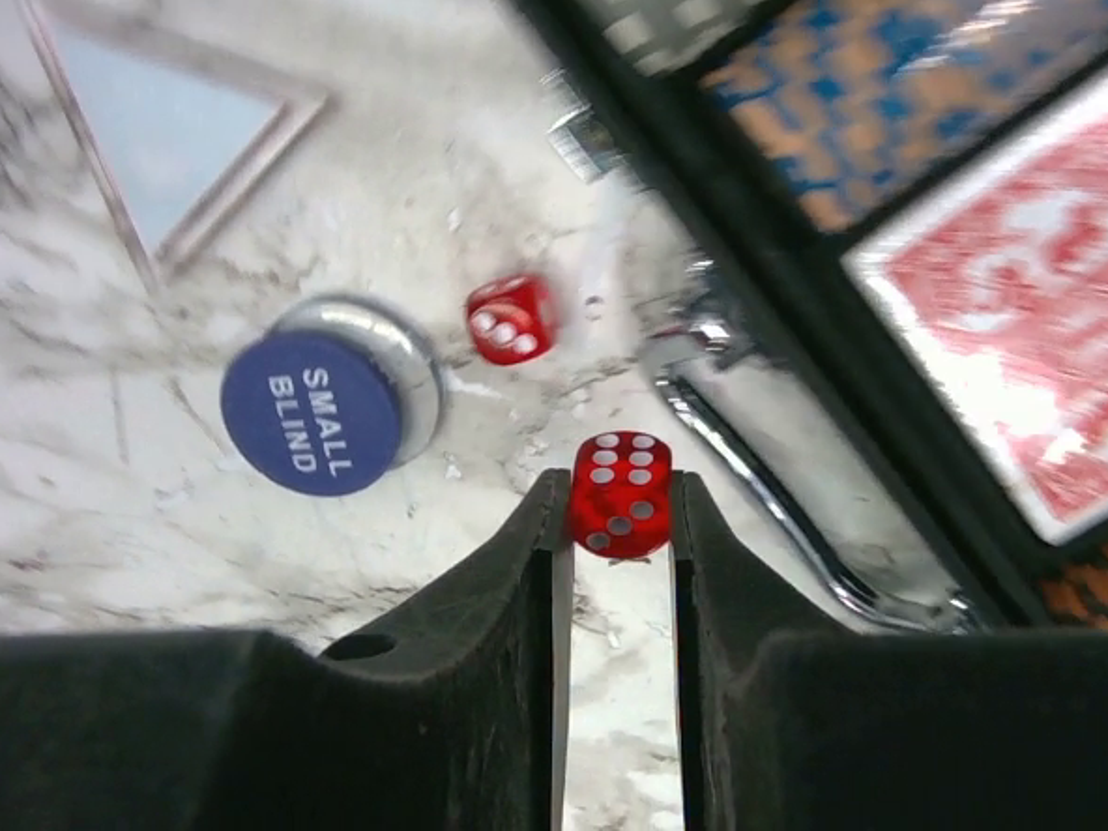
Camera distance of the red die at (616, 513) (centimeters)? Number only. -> 14.5
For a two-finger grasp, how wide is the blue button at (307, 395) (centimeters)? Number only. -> 4.7
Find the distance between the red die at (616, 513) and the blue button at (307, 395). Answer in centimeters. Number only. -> 10.7
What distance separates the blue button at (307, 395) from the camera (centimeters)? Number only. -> 20.9
